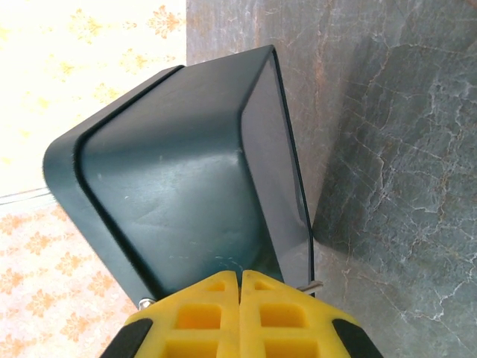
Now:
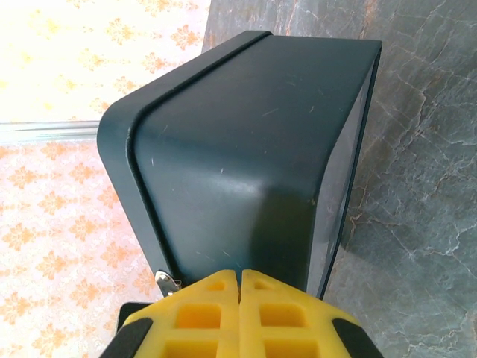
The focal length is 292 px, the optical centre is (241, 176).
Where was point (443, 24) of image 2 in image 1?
[383, 93]
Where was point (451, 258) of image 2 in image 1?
[439, 324]
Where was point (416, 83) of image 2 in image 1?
[372, 147]
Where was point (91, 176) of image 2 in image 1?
hidden
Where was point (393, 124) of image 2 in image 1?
[360, 184]
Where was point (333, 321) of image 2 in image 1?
on the gripper
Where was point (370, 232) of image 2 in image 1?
[362, 287]
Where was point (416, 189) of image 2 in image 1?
[393, 250]
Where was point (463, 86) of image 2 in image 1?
[414, 154]
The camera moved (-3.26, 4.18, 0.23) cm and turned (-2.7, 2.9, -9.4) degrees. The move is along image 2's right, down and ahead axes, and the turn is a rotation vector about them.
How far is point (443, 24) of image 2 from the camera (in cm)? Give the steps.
Match in image 1: (383, 93)
Lens distortion: small
Without the rotation = (383, 93) rotated by (2.7, -2.9, 9.4) degrees = (379, 103)
Parallax in y = 103 - 24 = 79 px
Pixels from centre = 103 - 176 = -73 px
Depth = (focal length * move down - pixels from centre * move ahead) / parallax = (292 * 4.18 - (-73) * 0.23) / 79 = (1220.56 - (-16.79)) / 79 = 1237.35 / 79 = 15.7 cm
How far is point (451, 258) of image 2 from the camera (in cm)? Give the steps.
Match in image 1: (439, 324)
Lens distortion: small
Without the rotation = (439, 324) rotated by (2.7, -2.9, 9.4) degrees = (390, 330)
Parallax in y = 330 - 258 = 72 px
Pixels from centre = 330 - 176 = 154 px
Depth = (focal length * move down - pixels from centre * move ahead) / parallax = (292 * 4.18 - 154 * 0.23) / 72 = (1220.56 - 35.42) / 72 = 1185.14 / 72 = 16.5 cm
